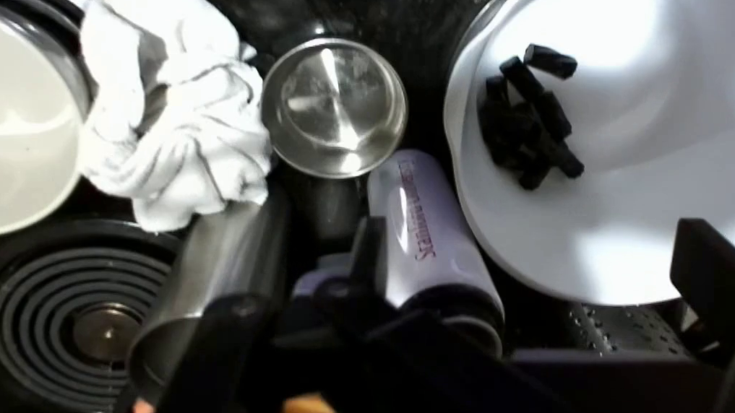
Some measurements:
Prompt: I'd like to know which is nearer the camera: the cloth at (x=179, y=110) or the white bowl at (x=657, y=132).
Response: Pretty sure it's the cloth.

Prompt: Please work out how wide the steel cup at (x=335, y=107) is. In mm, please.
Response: About 107 mm across.

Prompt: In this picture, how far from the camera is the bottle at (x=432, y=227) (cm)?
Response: 33.4 cm.

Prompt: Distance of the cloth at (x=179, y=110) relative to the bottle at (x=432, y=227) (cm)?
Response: About 17.9 cm apart.

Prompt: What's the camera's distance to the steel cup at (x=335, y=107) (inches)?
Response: About 16.7 in from the camera.

